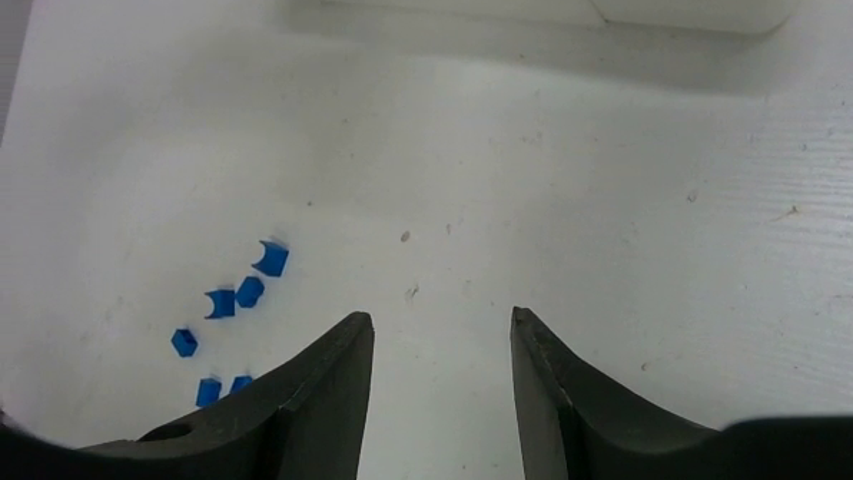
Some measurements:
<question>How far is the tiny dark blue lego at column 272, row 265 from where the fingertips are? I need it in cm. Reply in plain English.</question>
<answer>19.2 centimeters away.</answer>
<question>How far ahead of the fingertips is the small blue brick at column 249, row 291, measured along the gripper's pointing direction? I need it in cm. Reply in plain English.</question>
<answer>10.6 centimeters along the approach axis.</answer>
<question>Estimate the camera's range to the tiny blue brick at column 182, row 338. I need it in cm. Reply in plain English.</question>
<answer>The tiny blue brick at column 182, row 338 sits about 34.5 centimeters away.</answer>
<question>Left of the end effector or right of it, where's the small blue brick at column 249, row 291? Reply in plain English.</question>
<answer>Left for the small blue brick at column 249, row 291.</answer>
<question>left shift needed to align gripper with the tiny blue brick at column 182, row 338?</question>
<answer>yes</answer>
